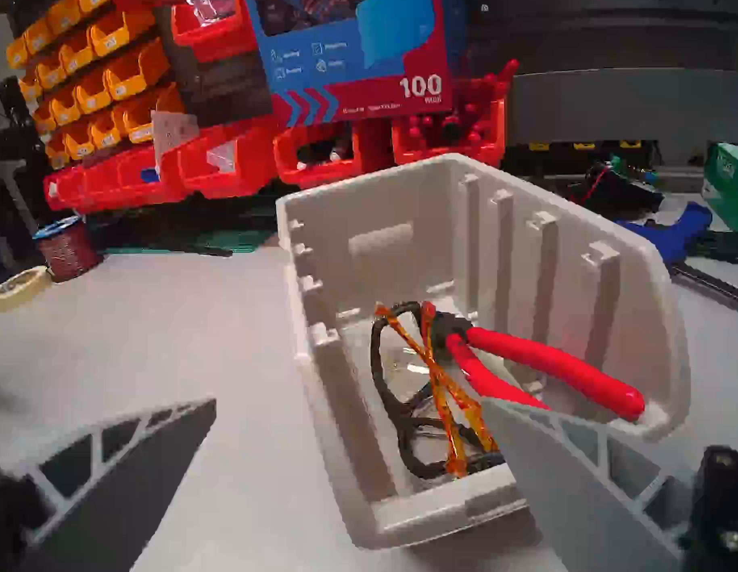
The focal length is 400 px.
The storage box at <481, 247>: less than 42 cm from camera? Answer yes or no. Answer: yes
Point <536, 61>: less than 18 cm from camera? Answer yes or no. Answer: no
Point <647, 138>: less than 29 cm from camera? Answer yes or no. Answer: no
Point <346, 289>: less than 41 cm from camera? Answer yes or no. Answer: yes
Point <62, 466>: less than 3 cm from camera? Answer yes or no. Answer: no
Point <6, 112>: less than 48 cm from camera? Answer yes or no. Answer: no
